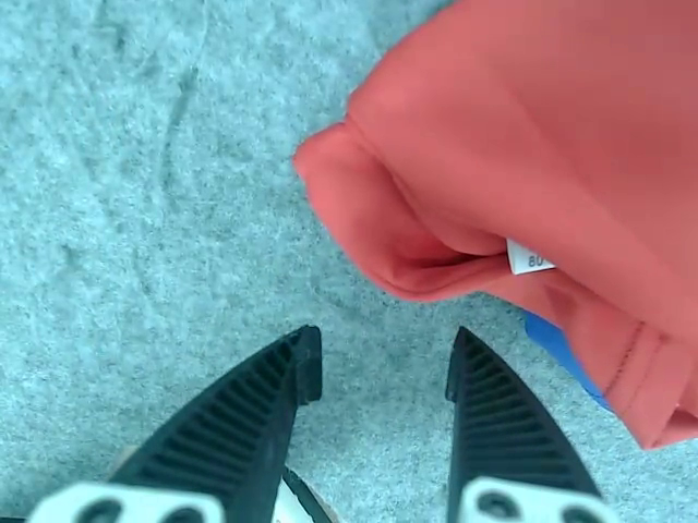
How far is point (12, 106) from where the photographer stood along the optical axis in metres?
0.175

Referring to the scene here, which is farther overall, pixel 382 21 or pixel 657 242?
pixel 382 21

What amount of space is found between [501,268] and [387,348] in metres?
0.086

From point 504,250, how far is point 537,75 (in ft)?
0.155

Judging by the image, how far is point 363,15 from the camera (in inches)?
6.52

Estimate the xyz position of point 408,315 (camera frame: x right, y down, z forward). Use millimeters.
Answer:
(21, 23, 209)

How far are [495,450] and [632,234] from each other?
2.77 inches

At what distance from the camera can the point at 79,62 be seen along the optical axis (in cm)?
17.0

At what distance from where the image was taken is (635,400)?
146 mm

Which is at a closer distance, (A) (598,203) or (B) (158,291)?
(A) (598,203)

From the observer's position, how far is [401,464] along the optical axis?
0.787ft

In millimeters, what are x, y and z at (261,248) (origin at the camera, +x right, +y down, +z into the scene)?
(-39, -5, 196)

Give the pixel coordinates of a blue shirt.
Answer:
(556, 339)

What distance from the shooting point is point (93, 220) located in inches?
7.52

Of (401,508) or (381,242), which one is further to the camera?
(401,508)

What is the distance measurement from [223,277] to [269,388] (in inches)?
4.03

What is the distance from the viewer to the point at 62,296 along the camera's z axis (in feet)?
0.667

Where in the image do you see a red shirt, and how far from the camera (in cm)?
(524,143), 13.0 cm

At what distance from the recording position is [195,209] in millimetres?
190
